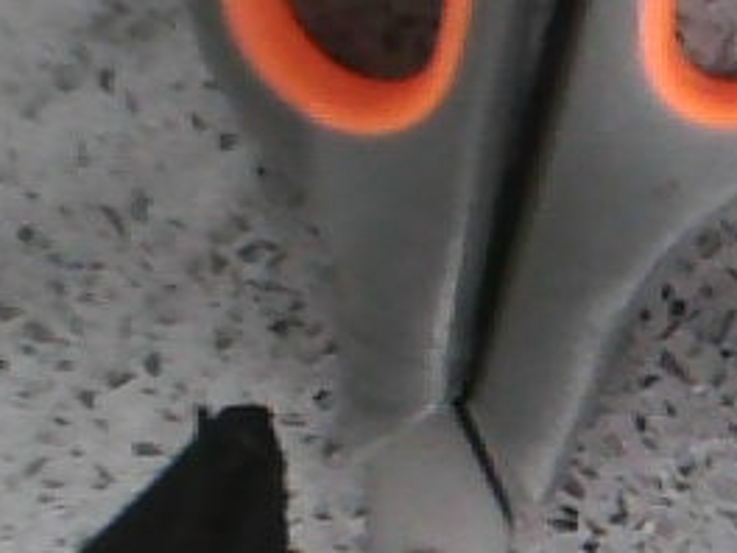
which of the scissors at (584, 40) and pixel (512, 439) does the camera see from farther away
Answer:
pixel (512, 439)
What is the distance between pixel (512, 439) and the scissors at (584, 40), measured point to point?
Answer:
44 mm
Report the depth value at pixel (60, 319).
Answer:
156 mm
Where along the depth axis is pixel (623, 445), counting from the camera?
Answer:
150 mm
